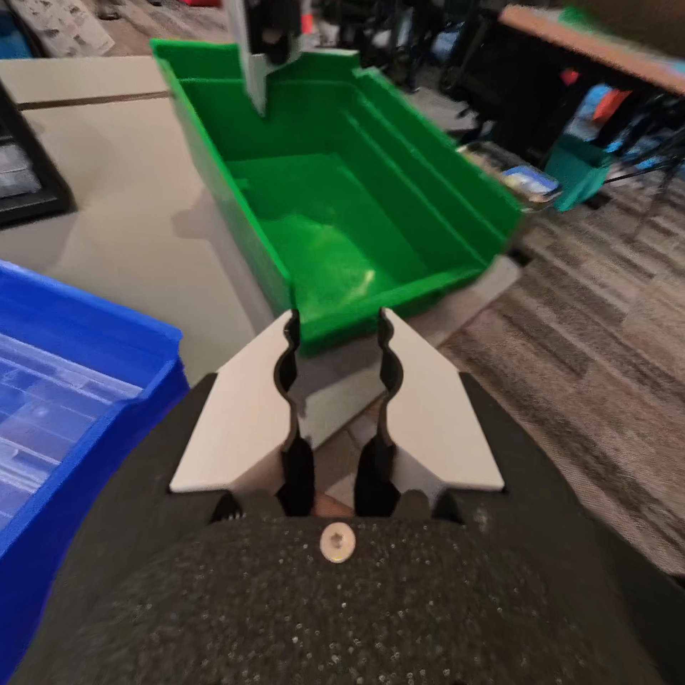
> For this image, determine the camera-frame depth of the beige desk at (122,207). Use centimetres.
30.7
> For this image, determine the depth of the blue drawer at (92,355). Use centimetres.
16.3
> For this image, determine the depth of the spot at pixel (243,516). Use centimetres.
6.3
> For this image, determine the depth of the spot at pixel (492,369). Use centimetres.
108.2
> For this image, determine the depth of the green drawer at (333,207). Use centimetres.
33.7
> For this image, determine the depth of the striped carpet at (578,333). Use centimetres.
125.7
